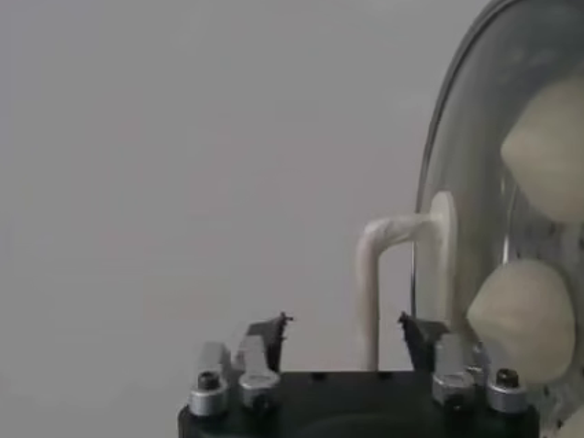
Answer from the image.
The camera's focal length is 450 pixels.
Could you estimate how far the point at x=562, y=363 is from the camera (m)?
0.247 m
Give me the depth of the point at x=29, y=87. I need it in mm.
524 mm
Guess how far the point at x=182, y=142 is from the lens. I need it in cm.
52.5 cm
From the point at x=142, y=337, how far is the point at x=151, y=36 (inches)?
13.5 in
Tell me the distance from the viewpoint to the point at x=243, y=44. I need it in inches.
20.8 in
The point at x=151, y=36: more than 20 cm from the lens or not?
Yes
